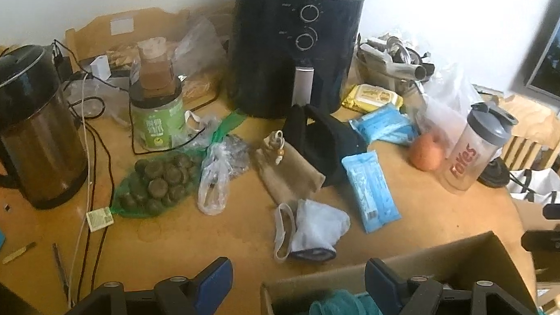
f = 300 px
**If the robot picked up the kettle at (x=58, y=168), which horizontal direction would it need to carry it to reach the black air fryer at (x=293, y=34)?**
right

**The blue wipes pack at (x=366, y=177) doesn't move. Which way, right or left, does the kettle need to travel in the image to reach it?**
right

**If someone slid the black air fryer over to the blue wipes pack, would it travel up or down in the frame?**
down

